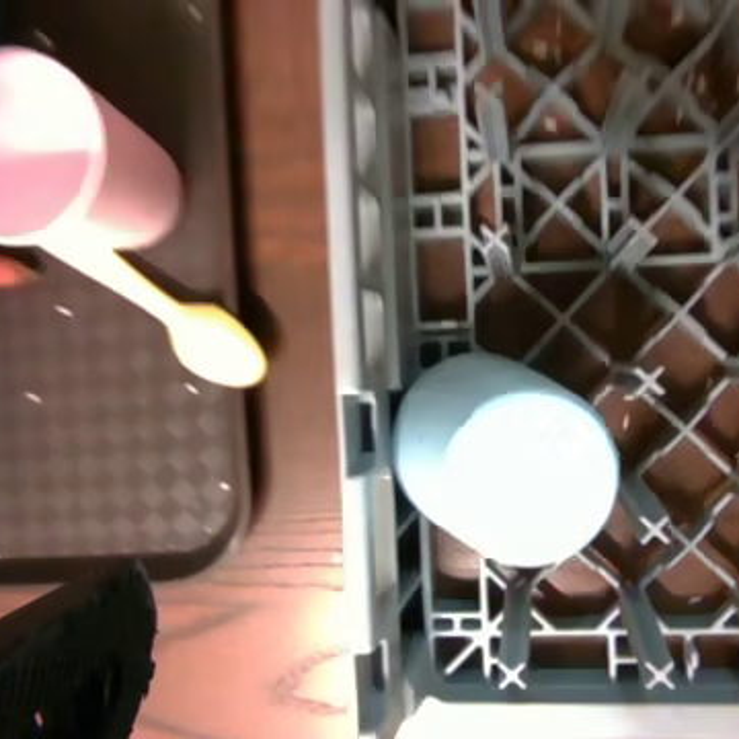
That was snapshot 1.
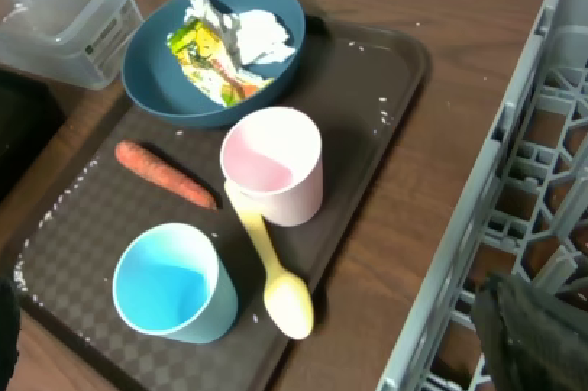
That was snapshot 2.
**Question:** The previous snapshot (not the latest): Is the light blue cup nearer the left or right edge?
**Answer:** right

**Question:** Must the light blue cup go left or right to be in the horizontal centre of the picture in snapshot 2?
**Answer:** right

